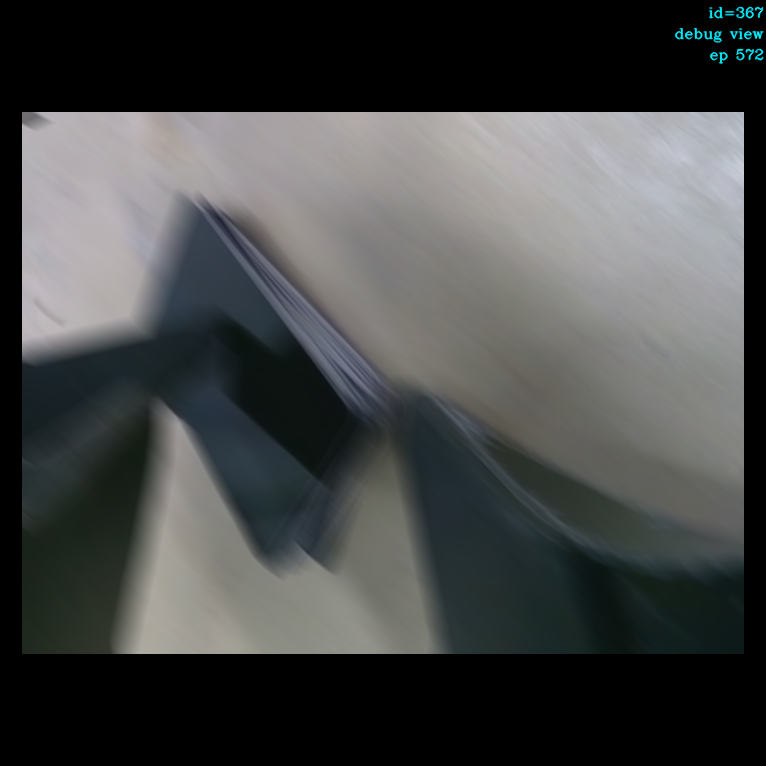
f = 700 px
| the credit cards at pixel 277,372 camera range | 6.7 inches |
